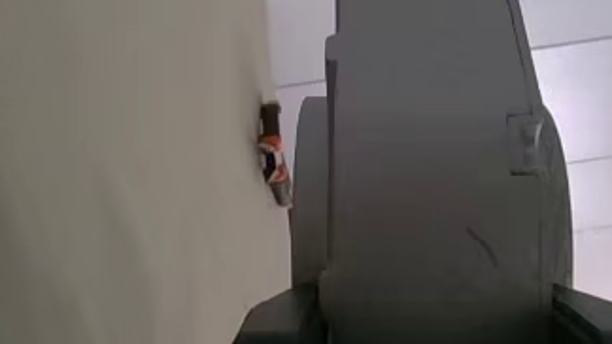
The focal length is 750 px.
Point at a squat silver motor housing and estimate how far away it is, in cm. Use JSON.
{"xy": [429, 172], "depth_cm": 9.3}
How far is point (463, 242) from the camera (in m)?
0.090
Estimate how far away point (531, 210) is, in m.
0.091
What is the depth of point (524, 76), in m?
0.103
